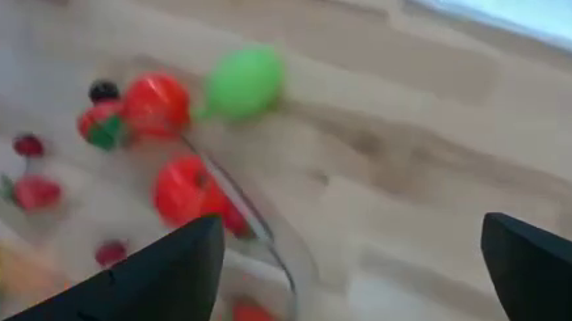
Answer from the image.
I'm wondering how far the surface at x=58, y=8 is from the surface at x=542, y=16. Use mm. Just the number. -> 456
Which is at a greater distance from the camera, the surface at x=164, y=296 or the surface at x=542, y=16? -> surface at x=542, y=16
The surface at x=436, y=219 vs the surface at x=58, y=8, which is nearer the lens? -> surface at x=436, y=219
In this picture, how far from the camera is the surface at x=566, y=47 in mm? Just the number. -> 306
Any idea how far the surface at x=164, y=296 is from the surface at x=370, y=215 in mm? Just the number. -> 282
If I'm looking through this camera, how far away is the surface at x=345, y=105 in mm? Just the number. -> 355
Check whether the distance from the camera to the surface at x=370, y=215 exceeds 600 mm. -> nope
